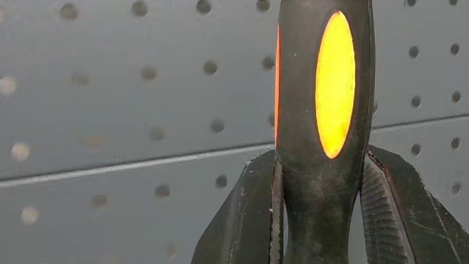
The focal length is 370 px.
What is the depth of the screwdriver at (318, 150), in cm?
8.7
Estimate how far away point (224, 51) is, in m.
0.159
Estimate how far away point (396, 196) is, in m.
0.073
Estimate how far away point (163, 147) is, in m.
0.157
